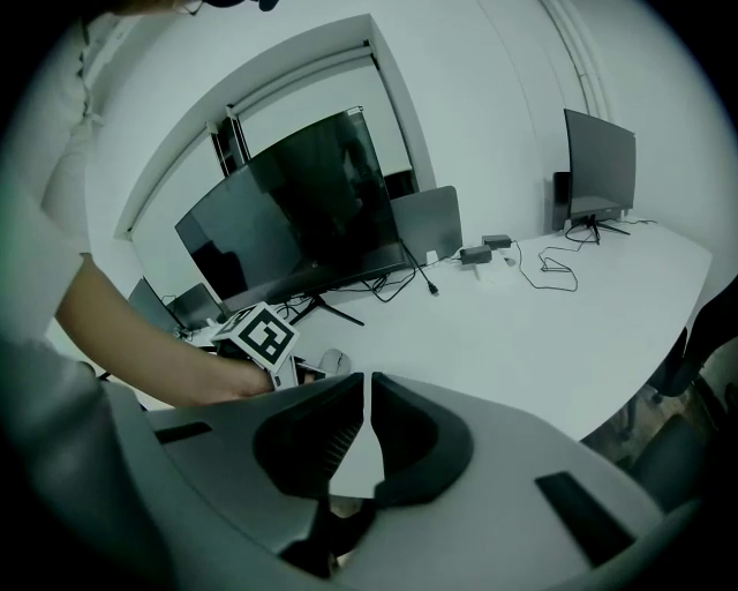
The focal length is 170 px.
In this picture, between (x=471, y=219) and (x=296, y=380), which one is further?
(x=471, y=219)

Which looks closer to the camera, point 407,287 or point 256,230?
point 256,230

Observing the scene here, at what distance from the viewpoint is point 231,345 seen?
16.2 centimetres

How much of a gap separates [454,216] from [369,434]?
0.605m

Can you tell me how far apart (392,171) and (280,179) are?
0.543 metres

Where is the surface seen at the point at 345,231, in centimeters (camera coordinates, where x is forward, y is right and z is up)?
(37.6, -5.6, 13.6)

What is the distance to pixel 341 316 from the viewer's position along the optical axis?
20.04 inches

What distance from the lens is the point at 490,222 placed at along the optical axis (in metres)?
0.583

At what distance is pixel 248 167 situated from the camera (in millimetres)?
287

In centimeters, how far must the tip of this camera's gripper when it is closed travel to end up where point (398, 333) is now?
29.7

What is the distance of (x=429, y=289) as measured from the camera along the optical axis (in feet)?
1.502

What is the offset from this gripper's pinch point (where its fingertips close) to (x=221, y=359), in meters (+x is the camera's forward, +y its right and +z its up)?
(0.039, -0.151, -0.018)

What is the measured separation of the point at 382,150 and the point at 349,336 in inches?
29.38

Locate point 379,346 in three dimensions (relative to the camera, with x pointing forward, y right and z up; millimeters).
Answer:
(376, 20, -120)

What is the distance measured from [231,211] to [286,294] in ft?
0.874

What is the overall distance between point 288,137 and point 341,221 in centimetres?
20.8

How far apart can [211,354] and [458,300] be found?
1.570 ft

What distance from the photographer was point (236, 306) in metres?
0.509

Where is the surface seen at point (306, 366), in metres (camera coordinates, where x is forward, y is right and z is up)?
(0.206, -0.082, -0.094)

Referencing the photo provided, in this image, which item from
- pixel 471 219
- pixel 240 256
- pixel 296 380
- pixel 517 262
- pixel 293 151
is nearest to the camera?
pixel 296 380

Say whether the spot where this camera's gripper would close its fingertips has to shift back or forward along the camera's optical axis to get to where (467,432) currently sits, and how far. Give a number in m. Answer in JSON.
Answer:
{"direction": "back", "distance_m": 0.064}

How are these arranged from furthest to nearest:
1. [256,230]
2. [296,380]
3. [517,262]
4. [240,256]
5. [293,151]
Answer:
[517,262], [240,256], [256,230], [293,151], [296,380]

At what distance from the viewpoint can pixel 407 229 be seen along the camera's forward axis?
532mm

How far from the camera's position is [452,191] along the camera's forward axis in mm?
464

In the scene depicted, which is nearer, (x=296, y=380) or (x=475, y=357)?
(x=296, y=380)

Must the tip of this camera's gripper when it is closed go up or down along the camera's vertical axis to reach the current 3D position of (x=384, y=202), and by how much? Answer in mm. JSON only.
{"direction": "up", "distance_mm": 240}

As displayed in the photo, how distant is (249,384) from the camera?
0.151 metres
